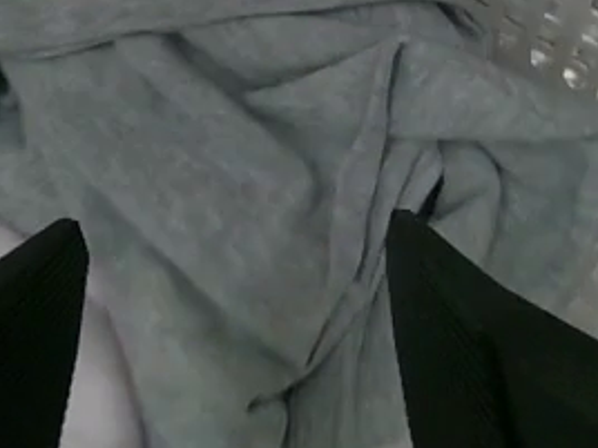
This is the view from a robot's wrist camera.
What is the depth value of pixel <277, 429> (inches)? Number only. 9
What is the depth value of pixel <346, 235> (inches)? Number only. 9
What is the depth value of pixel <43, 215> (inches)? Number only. 11
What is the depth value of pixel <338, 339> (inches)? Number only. 9
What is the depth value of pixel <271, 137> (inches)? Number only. 9
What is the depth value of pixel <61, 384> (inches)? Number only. 5
